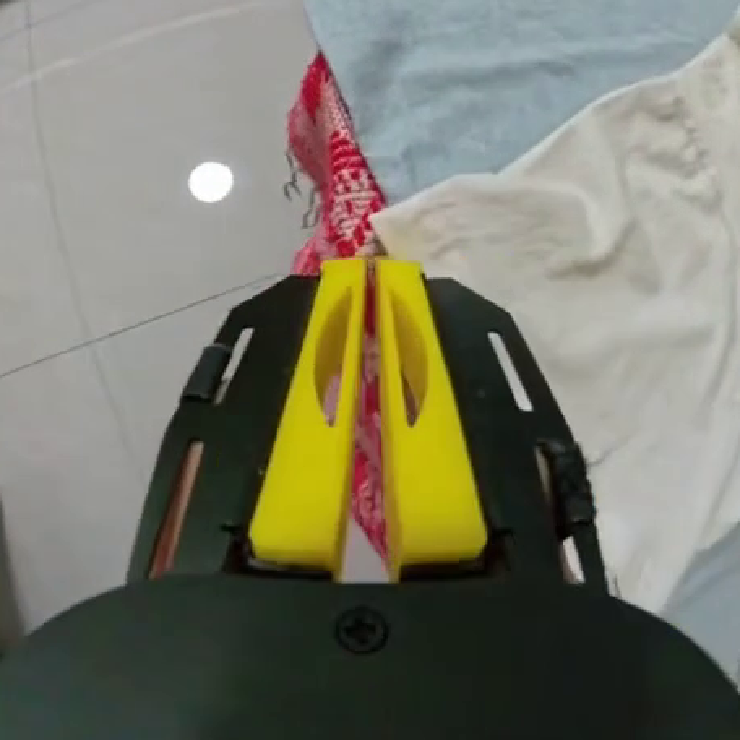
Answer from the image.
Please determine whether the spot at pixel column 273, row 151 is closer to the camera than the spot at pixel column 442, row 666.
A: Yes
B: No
B
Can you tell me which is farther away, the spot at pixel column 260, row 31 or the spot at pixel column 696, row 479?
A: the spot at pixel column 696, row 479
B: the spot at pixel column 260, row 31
B
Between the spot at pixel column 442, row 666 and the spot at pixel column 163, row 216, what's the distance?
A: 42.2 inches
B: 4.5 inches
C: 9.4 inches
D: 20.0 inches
A
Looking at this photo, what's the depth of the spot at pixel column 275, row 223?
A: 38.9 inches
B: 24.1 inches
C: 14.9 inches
A
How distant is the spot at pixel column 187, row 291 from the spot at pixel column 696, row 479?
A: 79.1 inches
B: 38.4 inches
B
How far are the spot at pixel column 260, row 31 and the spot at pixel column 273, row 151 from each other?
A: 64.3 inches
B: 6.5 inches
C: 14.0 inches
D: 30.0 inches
C
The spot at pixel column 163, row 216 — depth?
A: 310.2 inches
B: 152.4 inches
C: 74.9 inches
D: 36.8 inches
D
